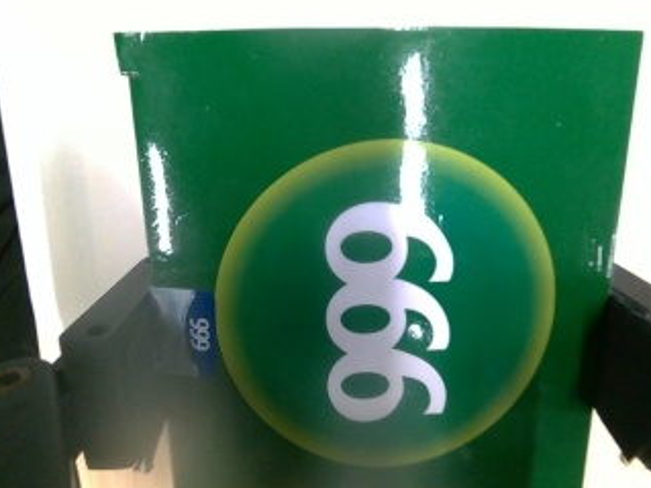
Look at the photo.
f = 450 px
**Question:** Of the two, point 401,60 and point 74,162, which one is farther back? Return JSON.
**Answer:** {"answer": "point 74,162"}

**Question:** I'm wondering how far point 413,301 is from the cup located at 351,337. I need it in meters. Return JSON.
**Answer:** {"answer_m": null}

**Question:** distance camera the glossy green carton located at 386,252
I need it in meters. Return JSON.
**Answer:** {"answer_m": 0.072}

